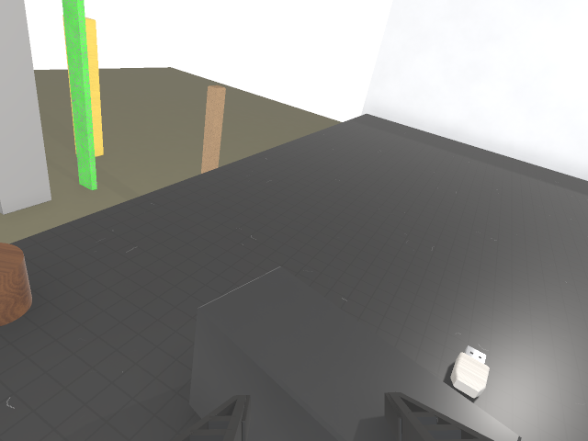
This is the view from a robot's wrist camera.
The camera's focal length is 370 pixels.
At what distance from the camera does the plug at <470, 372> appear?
About 22.2 cm
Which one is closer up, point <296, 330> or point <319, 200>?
Point <296, 330>
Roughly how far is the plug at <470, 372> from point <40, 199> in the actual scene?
About 219.9 cm
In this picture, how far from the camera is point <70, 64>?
About 183.6 cm
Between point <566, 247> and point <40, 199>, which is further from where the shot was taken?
Point <40, 199>
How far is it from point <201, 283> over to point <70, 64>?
About 205.6 cm
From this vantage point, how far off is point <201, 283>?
About 25.8 cm
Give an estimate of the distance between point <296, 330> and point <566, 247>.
About 42.1 cm
